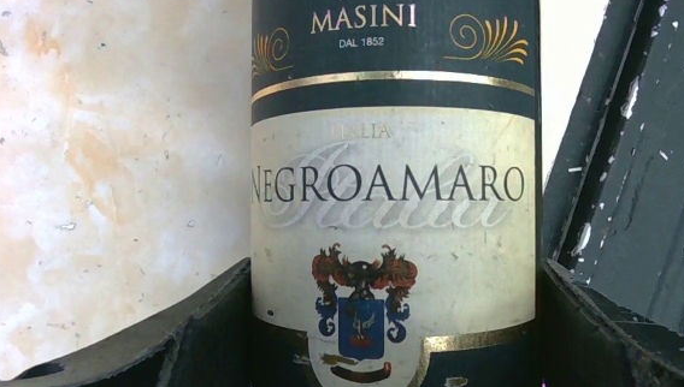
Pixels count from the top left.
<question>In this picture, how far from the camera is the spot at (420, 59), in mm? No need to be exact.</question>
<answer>101mm.</answer>
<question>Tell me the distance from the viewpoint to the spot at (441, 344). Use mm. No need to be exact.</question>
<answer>99mm.</answer>
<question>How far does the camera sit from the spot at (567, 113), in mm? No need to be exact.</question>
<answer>213mm.</answer>
